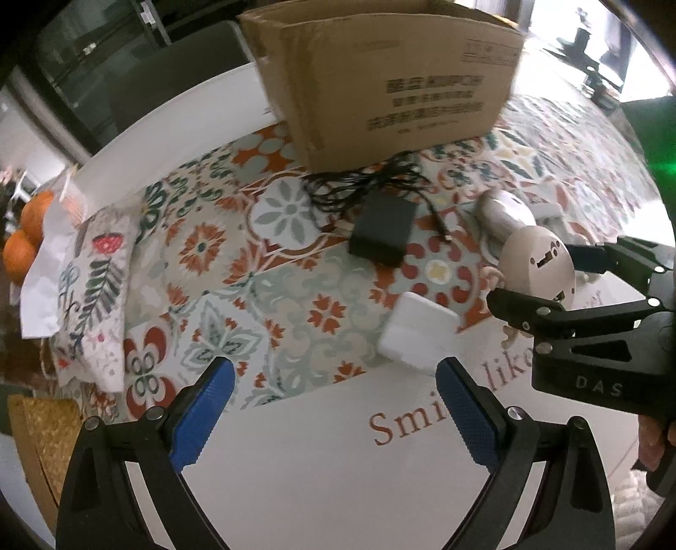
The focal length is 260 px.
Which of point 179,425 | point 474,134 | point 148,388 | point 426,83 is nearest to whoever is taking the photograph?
point 179,425

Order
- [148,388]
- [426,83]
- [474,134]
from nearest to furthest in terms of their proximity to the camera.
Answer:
1. [426,83]
2. [148,388]
3. [474,134]

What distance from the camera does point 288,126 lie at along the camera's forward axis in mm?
197

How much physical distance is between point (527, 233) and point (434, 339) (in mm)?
89

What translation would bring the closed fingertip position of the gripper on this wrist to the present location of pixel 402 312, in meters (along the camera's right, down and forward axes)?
(0.043, -0.019, 0.028)

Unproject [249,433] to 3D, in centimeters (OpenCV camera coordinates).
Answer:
(-6.6, 11.1, 16.9)

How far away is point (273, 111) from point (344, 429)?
32.7cm

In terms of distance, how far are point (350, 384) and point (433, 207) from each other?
164mm

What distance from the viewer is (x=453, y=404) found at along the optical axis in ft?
0.299

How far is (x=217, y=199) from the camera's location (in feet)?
0.781

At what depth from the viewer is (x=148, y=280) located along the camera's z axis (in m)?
0.218

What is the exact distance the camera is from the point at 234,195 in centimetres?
23.6

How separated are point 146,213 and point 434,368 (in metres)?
0.341

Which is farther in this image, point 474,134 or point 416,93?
point 474,134

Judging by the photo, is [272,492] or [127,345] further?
[127,345]

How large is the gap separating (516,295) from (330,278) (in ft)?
0.433

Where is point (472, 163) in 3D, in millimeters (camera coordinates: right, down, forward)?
(145, -131, 225)

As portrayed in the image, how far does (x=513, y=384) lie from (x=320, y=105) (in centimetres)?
24.9

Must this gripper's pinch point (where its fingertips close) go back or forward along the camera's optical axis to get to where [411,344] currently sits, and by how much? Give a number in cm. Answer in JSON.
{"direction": "forward", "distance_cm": 2.1}

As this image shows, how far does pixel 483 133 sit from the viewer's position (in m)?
0.227

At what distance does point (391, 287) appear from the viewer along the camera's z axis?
0.193 metres

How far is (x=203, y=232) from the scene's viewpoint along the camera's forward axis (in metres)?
0.227

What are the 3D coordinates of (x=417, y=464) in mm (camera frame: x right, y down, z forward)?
(60, 129, 151)

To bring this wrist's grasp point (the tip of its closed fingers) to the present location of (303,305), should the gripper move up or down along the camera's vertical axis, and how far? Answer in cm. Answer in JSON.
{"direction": "up", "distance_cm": 2.2}

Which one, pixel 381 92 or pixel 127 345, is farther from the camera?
pixel 127 345

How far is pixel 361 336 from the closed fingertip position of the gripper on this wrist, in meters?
0.057

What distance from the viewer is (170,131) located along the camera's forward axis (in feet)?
1.007
